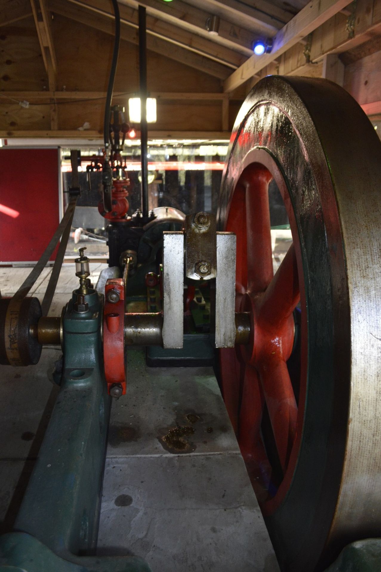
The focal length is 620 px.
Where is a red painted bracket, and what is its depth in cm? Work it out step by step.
Location: (115, 335)
Endpoints: (109, 392), (113, 278)
Size in the image = √((113 − 109)² + (392 − 278)²) = 114 px
Real size ≈ 38.5 cm
Distance from the camera = focal length × real size / size in the image = 620 × 38.5 / 114 = 209.4 cm
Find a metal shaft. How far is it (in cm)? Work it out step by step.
Location: (143, 107)
Endpoints: (142, 6), (145, 215)
Size in the image = √((145 − 142)² + (215 − 6)²) = 209 px
Real size ≈ 144.0 cm
Distance from the camera = focal length × real size / size in the image = 620 × 144.0 / 209 = 427.2 cm
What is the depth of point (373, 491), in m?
1.618
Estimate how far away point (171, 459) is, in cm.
226.4
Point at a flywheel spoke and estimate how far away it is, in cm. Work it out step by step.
Location: (258, 229)
Endpoints: (256, 165), (259, 291)
Size in the image = √((259 − 256)² + (291 − 165)²) = 126 px
Real size ≈ 52.0 cm
Distance from the camera = focal length × real size / size in the image = 620 × 52.0 / 126 = 255.9 cm
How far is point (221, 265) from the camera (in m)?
1.965
